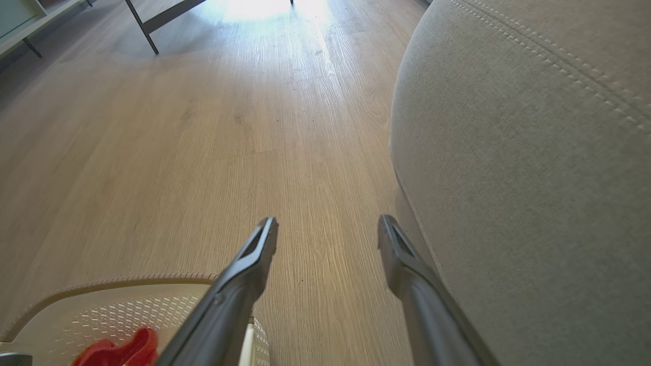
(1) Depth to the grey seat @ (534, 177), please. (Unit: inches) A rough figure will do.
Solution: 5in
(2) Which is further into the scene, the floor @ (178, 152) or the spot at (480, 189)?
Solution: the floor @ (178, 152)
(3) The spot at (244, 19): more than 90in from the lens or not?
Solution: nope
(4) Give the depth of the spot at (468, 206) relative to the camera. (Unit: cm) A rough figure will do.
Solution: 20cm
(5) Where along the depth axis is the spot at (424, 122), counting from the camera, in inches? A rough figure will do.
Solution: 10in
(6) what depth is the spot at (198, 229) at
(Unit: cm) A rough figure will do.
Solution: 50cm
